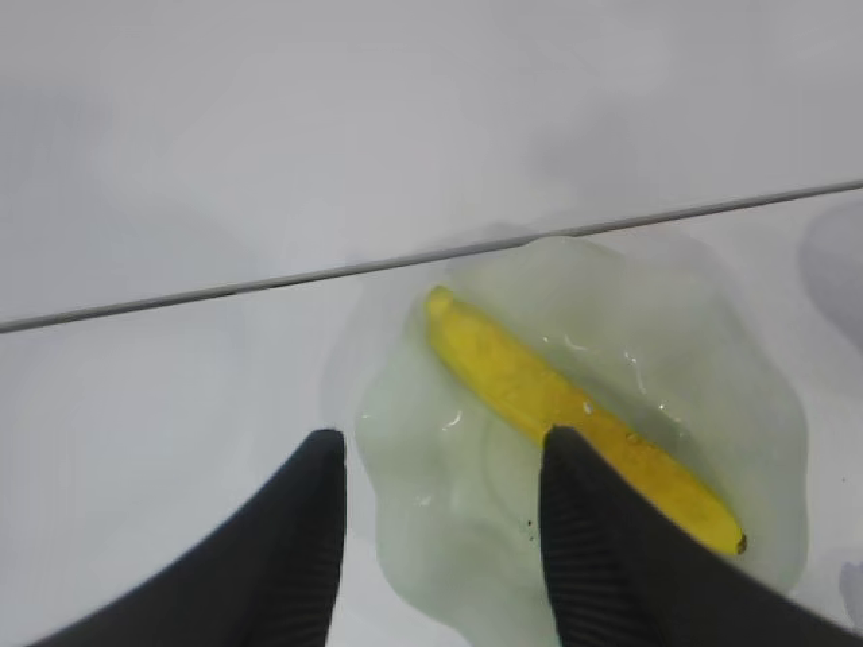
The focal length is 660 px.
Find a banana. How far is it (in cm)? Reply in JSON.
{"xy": [514, 380], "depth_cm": 34.9}
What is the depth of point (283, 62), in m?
0.449
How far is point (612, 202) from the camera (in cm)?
41.7
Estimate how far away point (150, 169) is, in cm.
43.1
